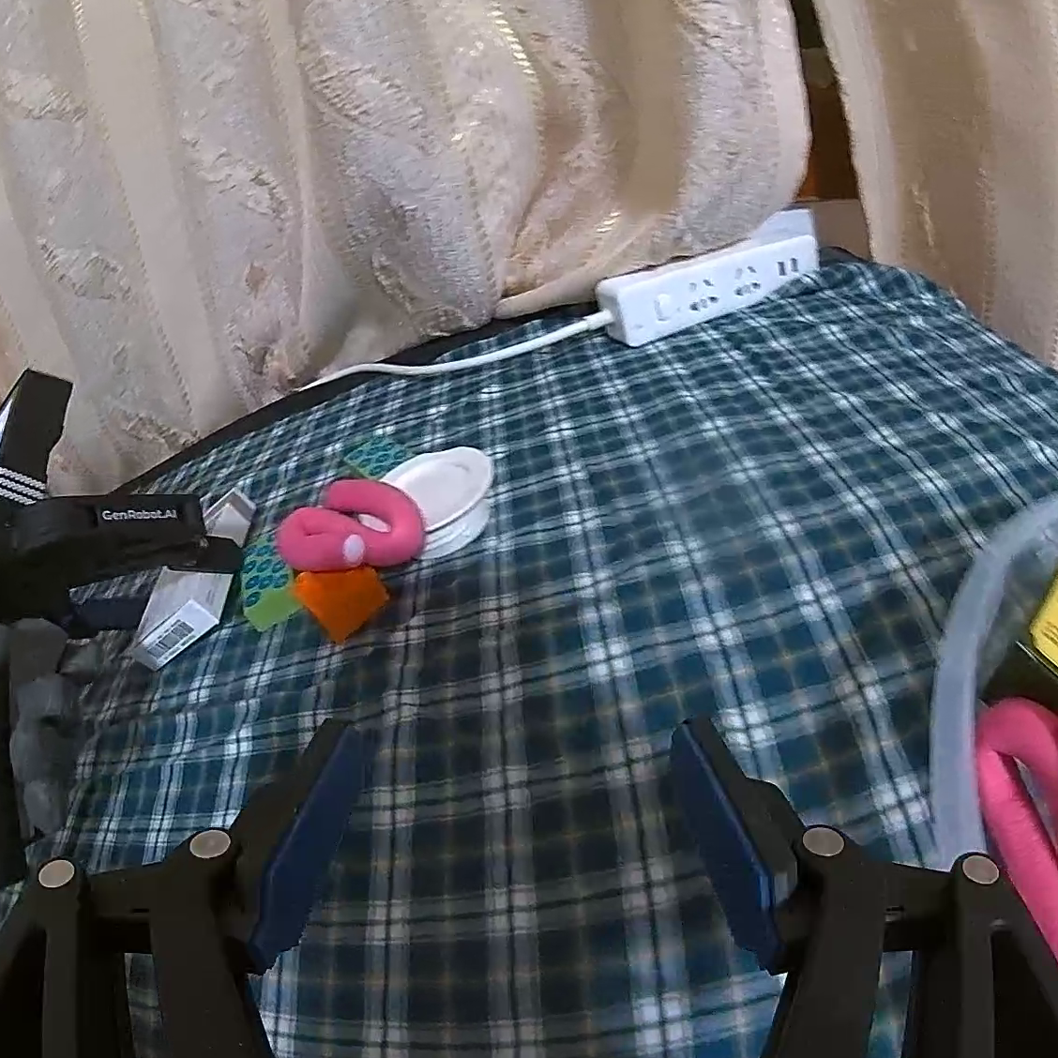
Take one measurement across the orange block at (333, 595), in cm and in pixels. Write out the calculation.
Physical size ≈ 3.2 cm
Endpoints: (311, 615), (368, 566)
Size in pixels = √((368 − 311)² + (615 − 566)²) = 75 px
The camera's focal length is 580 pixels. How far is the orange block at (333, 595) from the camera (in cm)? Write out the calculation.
Distance from the camera = focal length × physical size ÷ size in pixels = 580 × 3.2 ÷ 75 = 24.7 cm
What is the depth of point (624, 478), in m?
0.262
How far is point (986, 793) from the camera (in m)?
0.104
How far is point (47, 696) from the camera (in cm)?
16.3
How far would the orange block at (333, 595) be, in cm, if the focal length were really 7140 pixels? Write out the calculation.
Distance from the camera = focal length × physical size ÷ size in pixels = 7140 × 3.2 ÷ 75 = 304.6 cm
